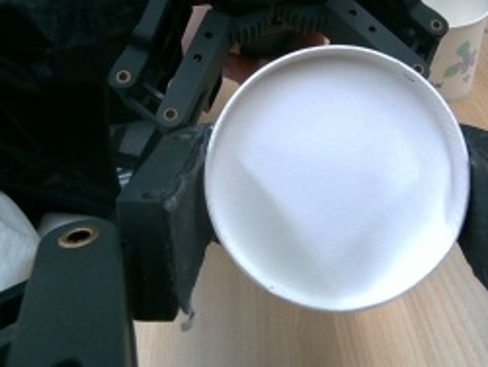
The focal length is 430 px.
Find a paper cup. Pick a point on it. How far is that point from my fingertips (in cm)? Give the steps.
Where the fingertips would meet: at (327, 157), depth: about 11.2 cm
Paper cup: at (338, 172), depth: about 8.5 cm
Ahead = object depth - fingertip depth = 8.5 - 11.2 = -2.7 cm
Right of the fingertips: about 0.0 cm
Down from the fingertips: about 0.1 cm
Straight-line distance = sqrt(ahead^2 + right^2 + down^2) = sqrt((-2.7)^2 + 0.0^2 + 0.1^2) = 2.7 cm
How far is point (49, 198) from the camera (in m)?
0.35
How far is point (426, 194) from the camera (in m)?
0.08
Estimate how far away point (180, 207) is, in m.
0.07
